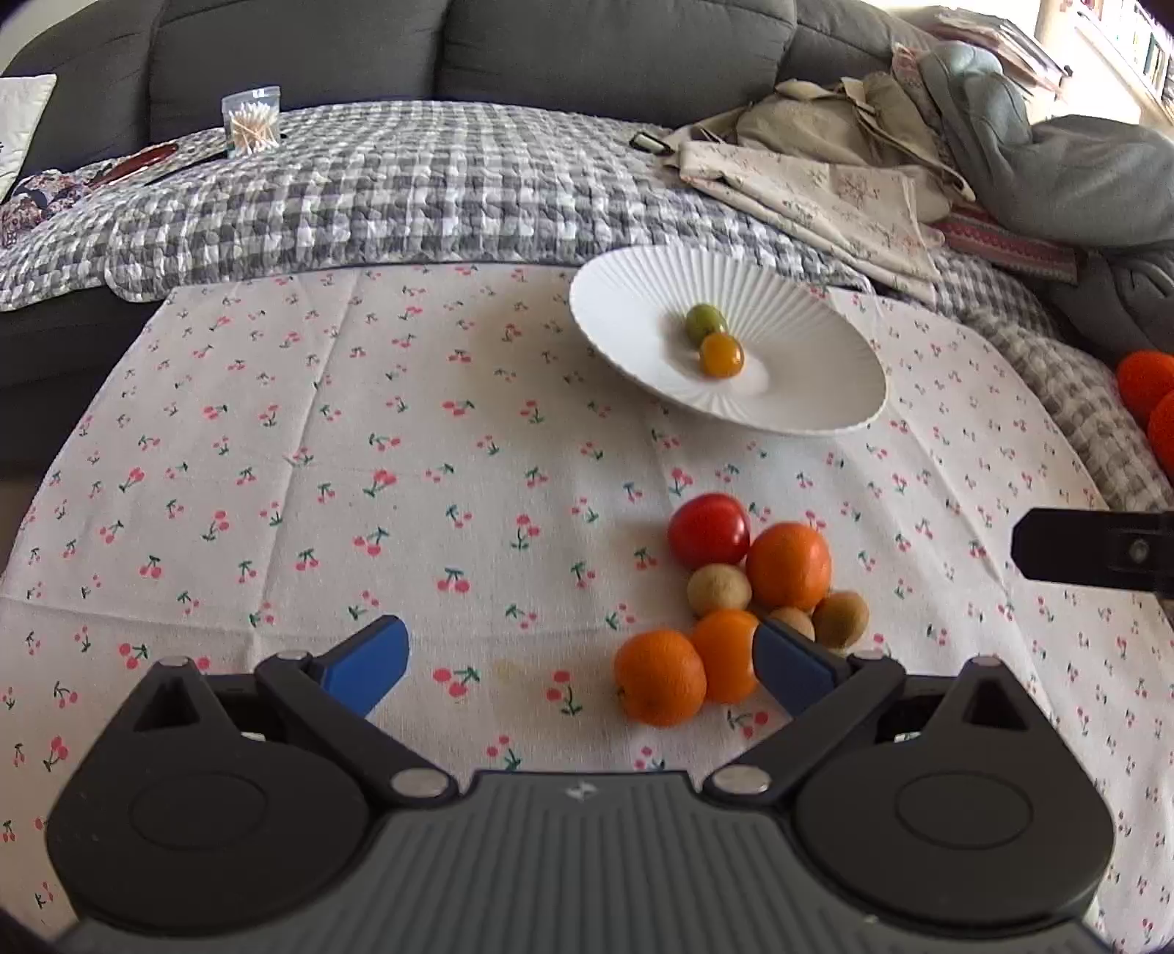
### If the gripper always grabs whichever remaining object is closest to the camera, would it grab the small brown round fruit located at (841, 617) earlier than the green fruit located at (703, 319)?
Yes.

### If you were moving the orange tomato located at (789, 561) instead, would you move it right or left, as the camera sees it, to put it dead centre?
Left.

### Suppose you list the objects from nearest to farthest relative to the camera. Is the green fruit located at (703, 319) listed earlier than the small orange located at (658, 667)?
No.

### Cropping away the lower part of the picture bit by bit, which of the green fruit located at (703, 319) or the red tomato located at (711, 528) is the last to remain?
The green fruit.

### If the small orange located at (658, 667) and the small brown round fruit located at (841, 617) were accidentally swapped, on which side of the small orange located at (658, 667) would the small brown round fruit located at (841, 617) then be, left or right?
Left.

